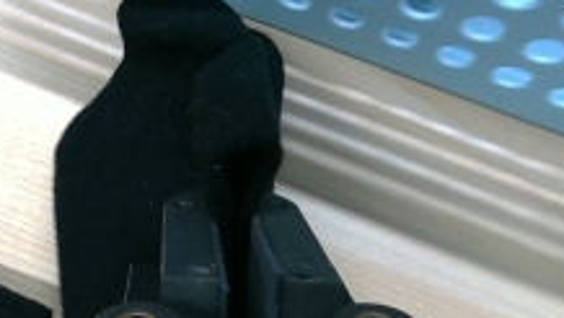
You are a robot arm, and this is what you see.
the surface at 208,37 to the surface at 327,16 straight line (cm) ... 3.4
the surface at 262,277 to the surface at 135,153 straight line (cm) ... 8.3
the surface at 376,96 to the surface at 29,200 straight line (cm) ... 10.8
